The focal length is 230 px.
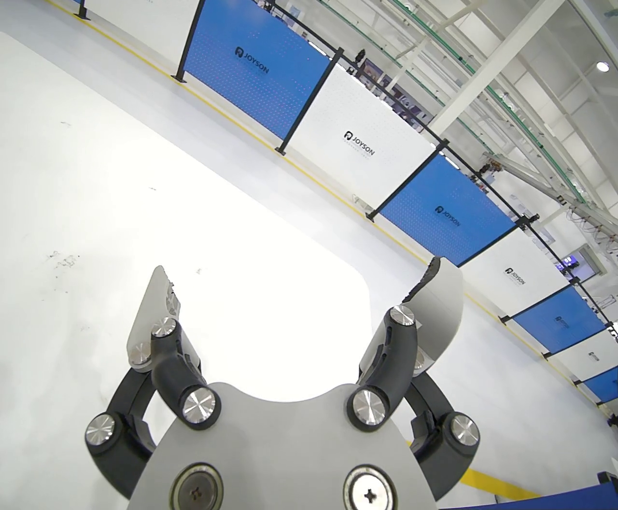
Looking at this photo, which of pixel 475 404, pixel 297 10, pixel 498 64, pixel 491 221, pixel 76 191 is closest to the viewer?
pixel 76 191

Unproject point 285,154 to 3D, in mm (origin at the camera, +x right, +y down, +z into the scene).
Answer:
(-96, -1135, 2713)

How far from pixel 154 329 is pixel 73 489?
0.537 ft

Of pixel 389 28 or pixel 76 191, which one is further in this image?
pixel 389 28

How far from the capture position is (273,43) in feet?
7.063

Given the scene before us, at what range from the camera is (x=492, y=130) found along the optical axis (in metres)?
4.030

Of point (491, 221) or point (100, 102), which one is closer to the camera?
point (100, 102)

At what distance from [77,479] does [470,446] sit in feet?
0.767

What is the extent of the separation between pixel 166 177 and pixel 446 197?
121.99 inches

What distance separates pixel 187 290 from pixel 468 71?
5.662 m

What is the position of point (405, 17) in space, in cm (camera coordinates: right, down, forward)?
(195.0, -399.2, 358.0)

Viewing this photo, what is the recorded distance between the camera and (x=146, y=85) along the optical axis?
82.34 inches

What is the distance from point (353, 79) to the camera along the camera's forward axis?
2.185 metres

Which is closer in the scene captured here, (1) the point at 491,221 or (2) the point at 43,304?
(2) the point at 43,304

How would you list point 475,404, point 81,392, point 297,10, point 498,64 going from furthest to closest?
point 297,10
point 498,64
point 475,404
point 81,392

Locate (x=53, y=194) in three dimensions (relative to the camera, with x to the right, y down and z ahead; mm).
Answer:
(-279, -68, 265)

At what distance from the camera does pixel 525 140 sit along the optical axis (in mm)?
3858

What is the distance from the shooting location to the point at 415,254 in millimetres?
3022

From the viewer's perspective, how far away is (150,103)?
6.313 feet

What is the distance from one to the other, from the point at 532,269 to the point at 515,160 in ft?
8.885

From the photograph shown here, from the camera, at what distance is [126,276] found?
254 mm

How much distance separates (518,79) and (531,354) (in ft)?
14.313

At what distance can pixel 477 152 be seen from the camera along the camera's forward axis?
4279mm
